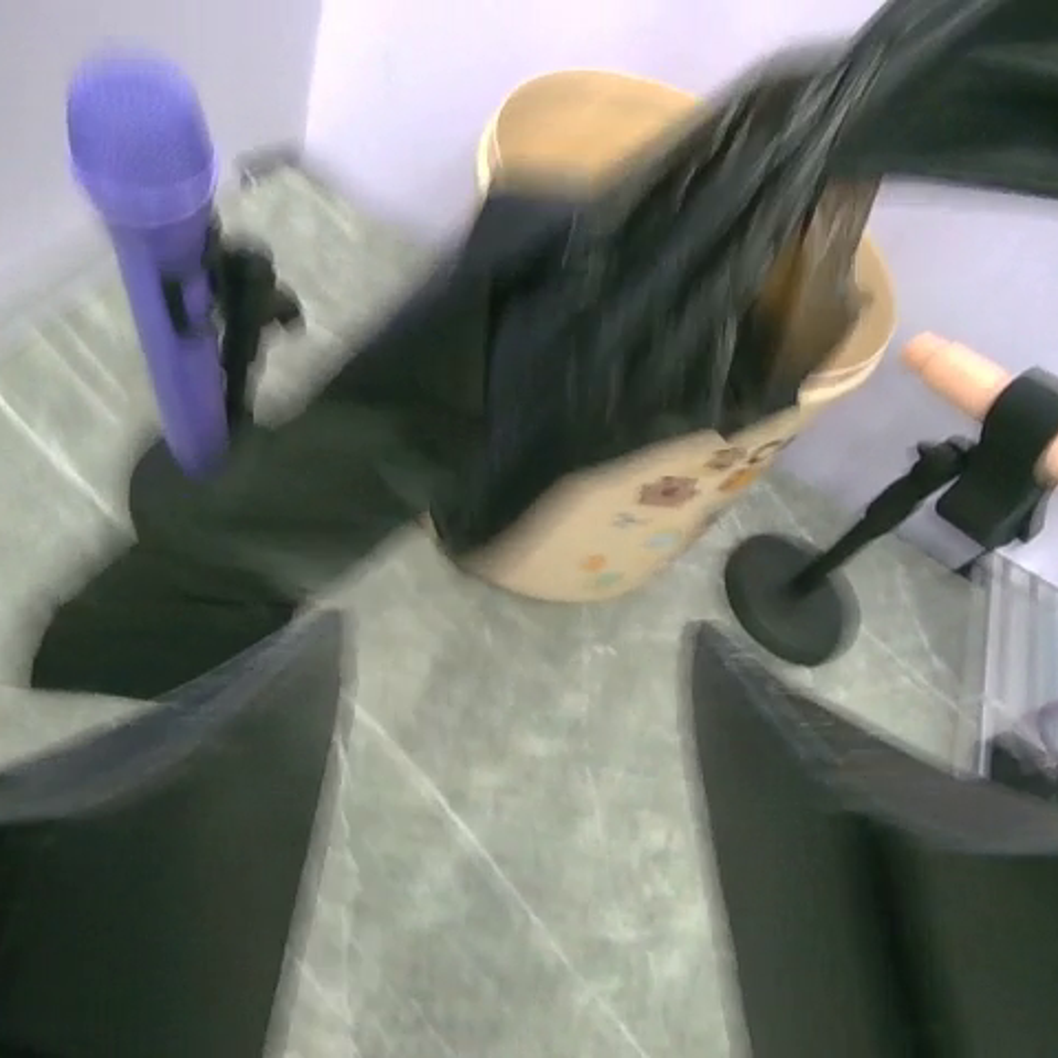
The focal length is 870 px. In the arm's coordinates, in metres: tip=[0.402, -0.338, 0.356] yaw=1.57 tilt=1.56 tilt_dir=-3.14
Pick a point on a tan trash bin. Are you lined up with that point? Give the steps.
Tan trash bin: pixel (605, 530)
Going straight down, the gripper lands at: (295, 1002)
Offset right in the image: about 0.113 m
Offset up in the image: about 0.227 m
Image right, in the arm's axes = (cos(yaw), sin(yaw)) = (cos(1.57), sin(1.57)) = (0.001, 1.000)
Image up, in the arm's axes = (-sin(yaw), cos(yaw)) = (-1.000, 0.001)
Move = offset right * image right + offset up * image up = 0.113 * (0.001, 1.000) + 0.227 * (-1.000, 0.001) = (-0.227, 0.113) m
New position = tip + move = (0.402, -0.338) + (-0.227, 0.113) = (0.175, -0.225) m
Length of the move = sqrt((-0.227)^2 + 0.113^2) = 0.254 m
Lined up (within 0.02 m)? 0.254 >= 0.02, so no
